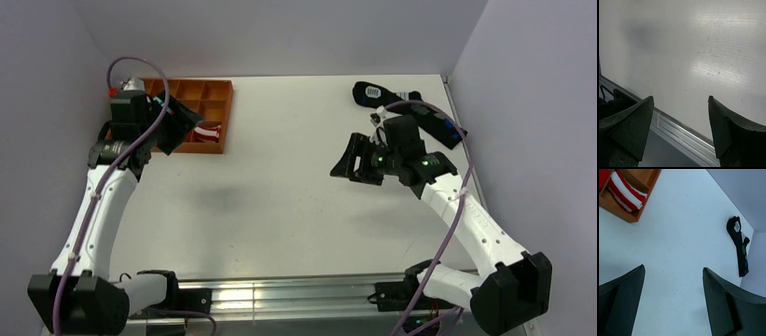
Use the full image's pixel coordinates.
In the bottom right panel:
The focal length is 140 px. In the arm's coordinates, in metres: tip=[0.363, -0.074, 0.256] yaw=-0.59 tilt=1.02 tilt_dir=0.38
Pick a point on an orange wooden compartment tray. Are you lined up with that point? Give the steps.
Orange wooden compartment tray: at (634, 217)
Where the gripper would land if it went straight down: (609, 252)
Offset right in the picture: about 0.042 m
Offset up in the picture: about 0.082 m
Picture right, in the arm's axes = (cos(yaw), sin(yaw)) = (cos(-0.59), sin(-0.59)) = (0.831, -0.556)
Picture up, in the arm's axes = (-sin(yaw), cos(yaw)) = (0.556, 0.831)
Move = offset right * picture right + offset up * picture up = 0.042 * (0.831, -0.556) + 0.082 * (0.556, 0.831) = (0.080, 0.045) m
Target = tip + move = (0.363, -0.074) + (0.080, 0.045) = (0.443, -0.029) m
Distance to move = sqrt(0.080^2 + 0.045^2) = 0.092 m
Lined up (within 0.02 m)? 0.092 >= 0.02, so no
